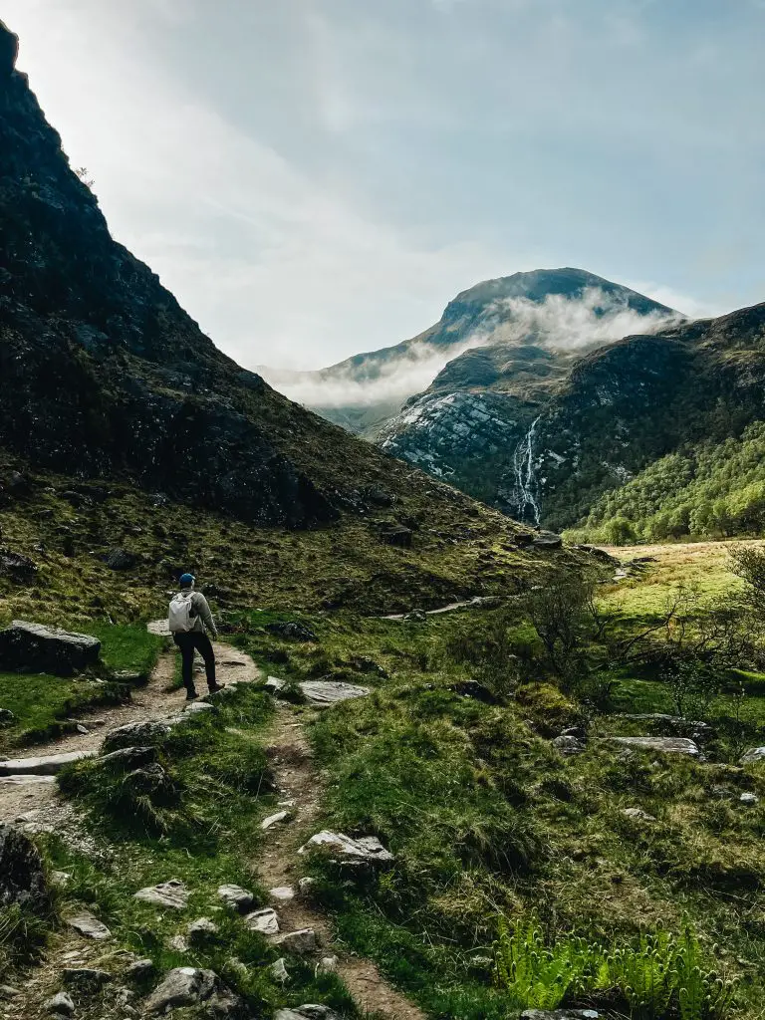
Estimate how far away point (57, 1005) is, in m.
5.246
